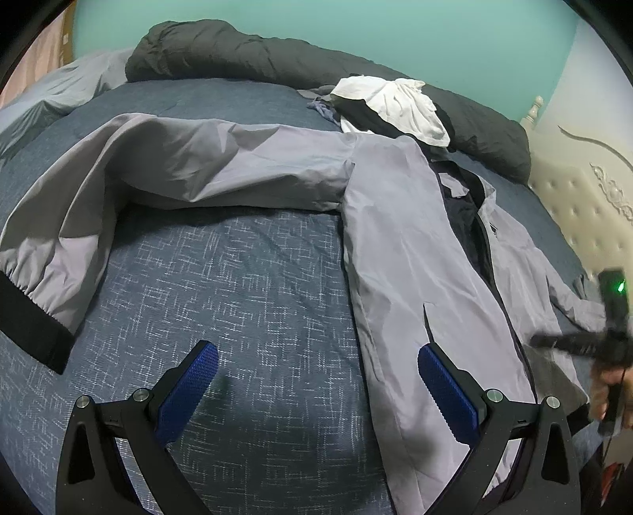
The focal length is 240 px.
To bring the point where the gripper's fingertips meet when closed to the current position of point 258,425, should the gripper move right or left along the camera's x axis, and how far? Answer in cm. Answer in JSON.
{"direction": "left", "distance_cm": 4.0}

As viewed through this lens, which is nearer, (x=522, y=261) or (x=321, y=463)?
(x=321, y=463)

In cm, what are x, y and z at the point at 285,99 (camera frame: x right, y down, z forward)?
(-8.6, -46.0, 55.0)

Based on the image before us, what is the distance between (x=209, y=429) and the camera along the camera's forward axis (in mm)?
125

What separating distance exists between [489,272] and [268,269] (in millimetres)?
321

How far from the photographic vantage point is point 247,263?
0.688 feet

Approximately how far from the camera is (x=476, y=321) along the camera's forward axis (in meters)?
0.206

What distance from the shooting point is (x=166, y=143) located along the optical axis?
0.141 metres

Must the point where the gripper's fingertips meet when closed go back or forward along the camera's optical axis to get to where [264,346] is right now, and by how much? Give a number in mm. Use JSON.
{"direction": "forward", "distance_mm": 44}

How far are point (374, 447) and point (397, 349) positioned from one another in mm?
83

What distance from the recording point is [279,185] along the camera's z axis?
0.741 ft

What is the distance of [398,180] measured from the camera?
0.336 meters

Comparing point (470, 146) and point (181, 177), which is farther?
point (470, 146)

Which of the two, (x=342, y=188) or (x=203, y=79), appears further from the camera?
(x=203, y=79)

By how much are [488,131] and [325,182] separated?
3.372 feet

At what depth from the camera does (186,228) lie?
0.208 meters

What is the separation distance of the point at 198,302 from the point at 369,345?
0.455 ft

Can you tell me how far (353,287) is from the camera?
0.216 metres

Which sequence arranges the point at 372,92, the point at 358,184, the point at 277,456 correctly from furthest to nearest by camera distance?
the point at 372,92 → the point at 358,184 → the point at 277,456

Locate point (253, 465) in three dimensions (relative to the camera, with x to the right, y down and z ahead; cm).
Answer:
(-4.2, 13.2, 11.9)

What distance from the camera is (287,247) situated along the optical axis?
23.5cm

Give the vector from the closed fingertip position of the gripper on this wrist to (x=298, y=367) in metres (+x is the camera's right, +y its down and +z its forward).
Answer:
(-0.014, 0.041, 0.044)

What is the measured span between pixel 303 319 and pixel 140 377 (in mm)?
138

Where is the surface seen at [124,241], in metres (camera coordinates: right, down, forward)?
(-0.181, -0.024, 0.176)

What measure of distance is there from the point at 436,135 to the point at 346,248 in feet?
1.652

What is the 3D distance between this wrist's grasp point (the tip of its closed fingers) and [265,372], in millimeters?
65

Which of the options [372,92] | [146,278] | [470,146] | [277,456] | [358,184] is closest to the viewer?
[277,456]
